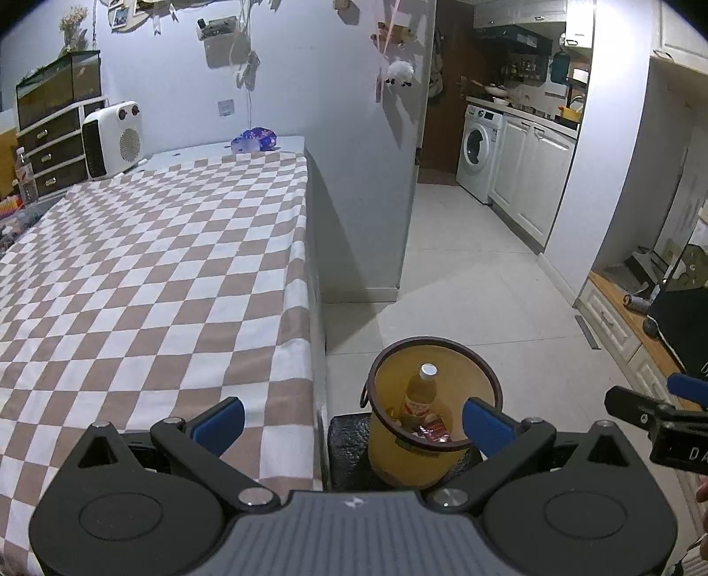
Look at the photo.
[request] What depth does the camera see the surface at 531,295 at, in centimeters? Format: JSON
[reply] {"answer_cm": 163.7}
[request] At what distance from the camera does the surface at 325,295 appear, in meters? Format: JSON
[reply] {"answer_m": 1.458}
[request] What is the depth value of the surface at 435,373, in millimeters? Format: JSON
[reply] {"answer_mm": 629}
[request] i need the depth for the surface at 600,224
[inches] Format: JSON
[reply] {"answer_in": 50.8}
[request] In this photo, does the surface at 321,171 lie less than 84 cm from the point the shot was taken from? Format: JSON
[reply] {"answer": false}
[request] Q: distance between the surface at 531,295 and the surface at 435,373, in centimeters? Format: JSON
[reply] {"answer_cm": 132.5}
